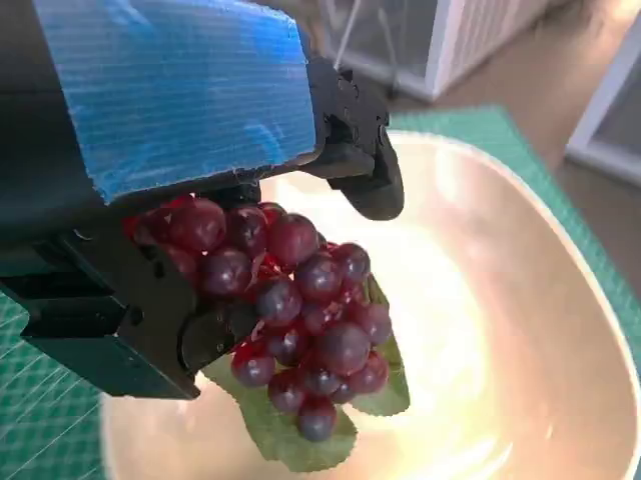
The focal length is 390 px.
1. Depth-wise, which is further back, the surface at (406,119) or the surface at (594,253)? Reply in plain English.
The surface at (406,119) is the more distant one.
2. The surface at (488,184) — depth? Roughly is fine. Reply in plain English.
It's 25 centimetres away.
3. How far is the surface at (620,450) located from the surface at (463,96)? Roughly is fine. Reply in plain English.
Roughly 204 centimetres.
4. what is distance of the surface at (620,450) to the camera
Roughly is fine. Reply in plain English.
17 centimetres from the camera.
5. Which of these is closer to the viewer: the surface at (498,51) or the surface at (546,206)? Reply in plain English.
Pretty sure it's the surface at (546,206).
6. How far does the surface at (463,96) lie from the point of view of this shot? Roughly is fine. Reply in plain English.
Roughly 194 centimetres.
